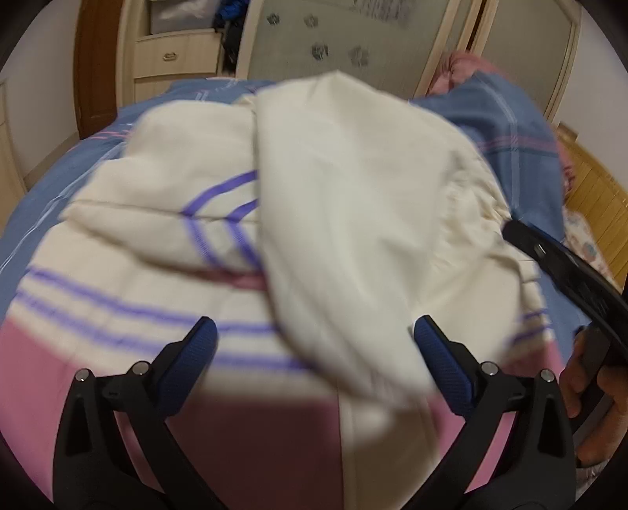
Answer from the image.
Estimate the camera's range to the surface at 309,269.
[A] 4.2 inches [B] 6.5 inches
[A]
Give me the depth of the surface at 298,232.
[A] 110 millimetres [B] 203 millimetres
[A]
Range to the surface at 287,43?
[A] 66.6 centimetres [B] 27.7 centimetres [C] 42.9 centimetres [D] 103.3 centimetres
[A]
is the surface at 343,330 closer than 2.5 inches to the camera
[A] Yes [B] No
[B]
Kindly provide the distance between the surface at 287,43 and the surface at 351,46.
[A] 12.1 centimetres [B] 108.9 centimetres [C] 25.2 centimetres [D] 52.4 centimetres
[C]
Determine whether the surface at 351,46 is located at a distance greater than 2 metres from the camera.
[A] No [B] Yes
[A]
